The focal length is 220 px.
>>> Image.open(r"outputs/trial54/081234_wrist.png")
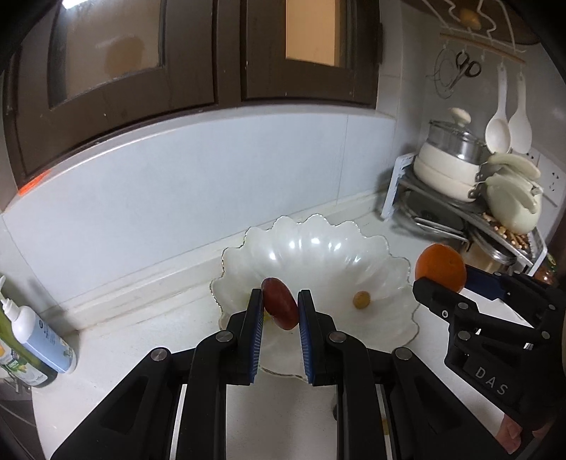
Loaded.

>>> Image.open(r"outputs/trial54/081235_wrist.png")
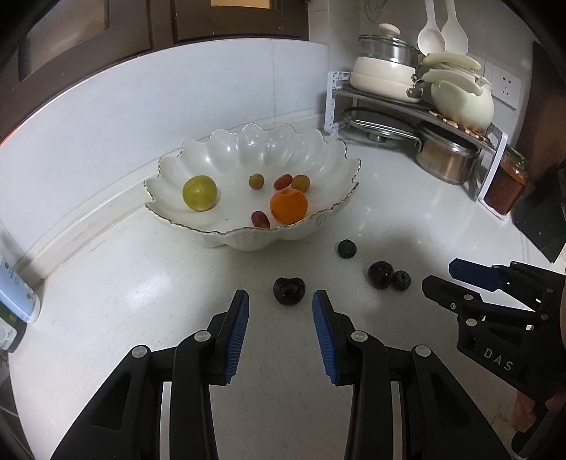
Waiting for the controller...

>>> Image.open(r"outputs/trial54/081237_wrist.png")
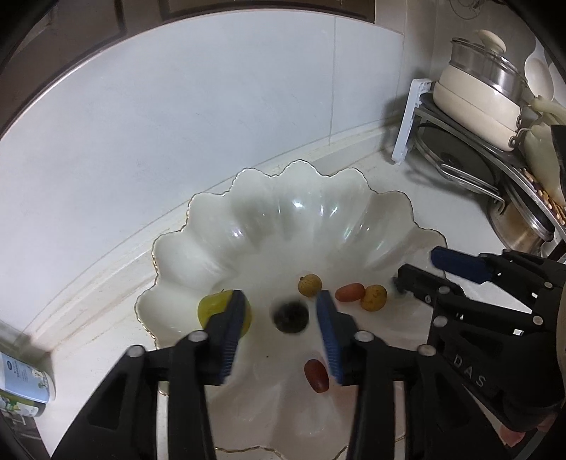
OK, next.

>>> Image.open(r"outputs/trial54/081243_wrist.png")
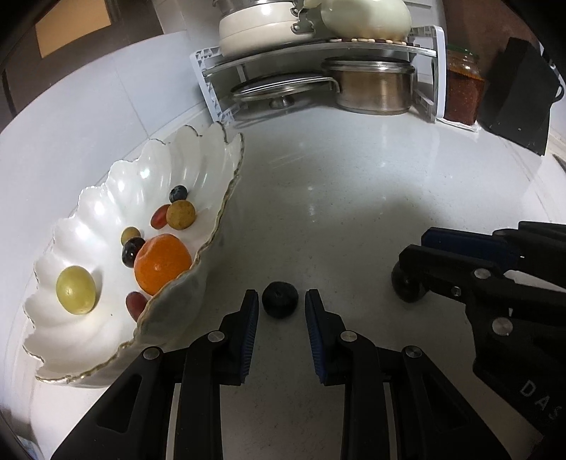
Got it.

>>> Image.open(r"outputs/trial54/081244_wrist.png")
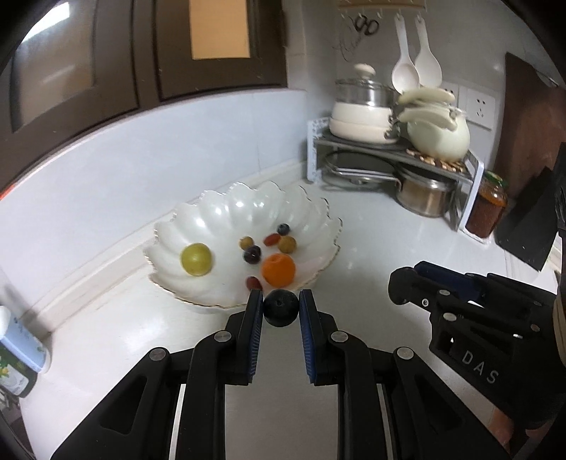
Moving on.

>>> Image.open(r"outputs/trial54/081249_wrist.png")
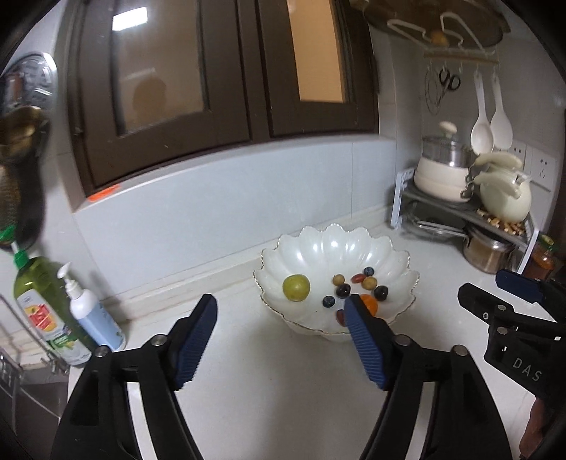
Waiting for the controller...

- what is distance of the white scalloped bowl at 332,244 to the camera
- Its depth is about 472mm.
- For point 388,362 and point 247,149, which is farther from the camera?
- That's point 247,149.
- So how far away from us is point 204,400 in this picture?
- It's roughly 233mm from the lens.
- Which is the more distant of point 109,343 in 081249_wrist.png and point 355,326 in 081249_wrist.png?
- Point 109,343 in 081249_wrist.png is more distant.
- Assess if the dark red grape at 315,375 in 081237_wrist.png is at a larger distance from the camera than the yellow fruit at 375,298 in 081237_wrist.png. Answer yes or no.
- No
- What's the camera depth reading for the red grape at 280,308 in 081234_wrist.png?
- Somewhere near 116mm.
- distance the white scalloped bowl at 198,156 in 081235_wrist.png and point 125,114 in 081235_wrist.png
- Somewhere around 152mm.
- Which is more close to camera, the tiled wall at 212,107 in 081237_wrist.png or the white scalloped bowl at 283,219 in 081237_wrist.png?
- It's the tiled wall.
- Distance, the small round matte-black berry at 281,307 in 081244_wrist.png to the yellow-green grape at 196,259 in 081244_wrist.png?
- 211mm
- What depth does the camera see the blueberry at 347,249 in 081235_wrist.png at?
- Estimated at 236mm.
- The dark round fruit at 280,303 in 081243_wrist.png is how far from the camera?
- Close to 123mm.
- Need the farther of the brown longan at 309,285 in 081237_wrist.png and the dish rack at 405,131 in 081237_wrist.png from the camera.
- The dish rack is the farther one.
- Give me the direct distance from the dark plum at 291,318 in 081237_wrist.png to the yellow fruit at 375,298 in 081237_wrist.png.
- Best guess: 84mm.
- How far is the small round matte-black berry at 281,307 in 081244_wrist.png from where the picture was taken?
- Looks like 117mm.
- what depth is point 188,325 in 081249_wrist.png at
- It's about 82mm away.
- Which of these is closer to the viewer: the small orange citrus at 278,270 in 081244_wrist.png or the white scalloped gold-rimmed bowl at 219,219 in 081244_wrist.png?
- The small orange citrus is closest.
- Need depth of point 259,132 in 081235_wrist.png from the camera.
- That's 364mm.
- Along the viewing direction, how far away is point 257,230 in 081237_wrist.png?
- Roughly 248mm.
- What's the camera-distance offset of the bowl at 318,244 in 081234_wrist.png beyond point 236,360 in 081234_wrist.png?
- Around 311mm, I think.
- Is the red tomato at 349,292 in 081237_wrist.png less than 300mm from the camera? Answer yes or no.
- Yes
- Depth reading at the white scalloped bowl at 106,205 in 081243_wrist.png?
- Maybe 220mm.
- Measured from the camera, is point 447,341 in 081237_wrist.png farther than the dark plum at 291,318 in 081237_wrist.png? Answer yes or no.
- No
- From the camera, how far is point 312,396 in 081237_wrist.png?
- Maybe 155mm.
